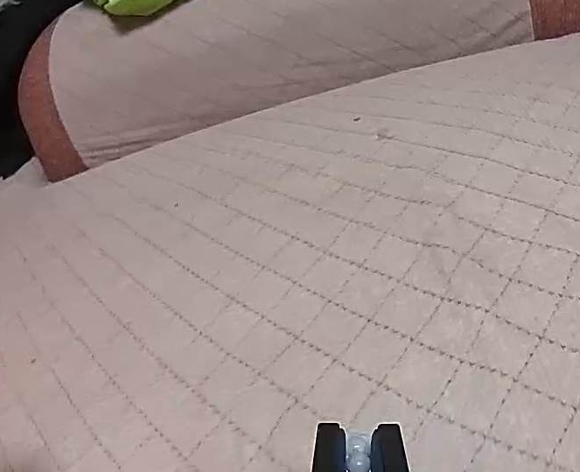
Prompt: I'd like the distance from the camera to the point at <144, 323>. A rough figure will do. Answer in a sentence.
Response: From the viewpoint of this photo, the point at <144, 323> is 39 centimeters away.

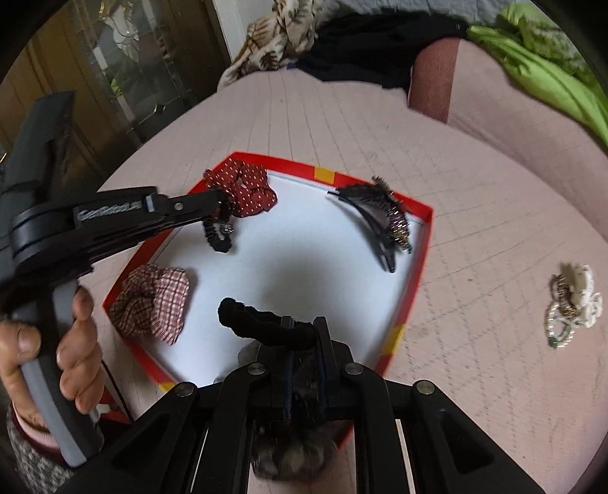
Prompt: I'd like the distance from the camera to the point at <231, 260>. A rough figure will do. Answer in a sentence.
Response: From the viewpoint of this photo, the point at <231, 260> is 23 centimeters away.

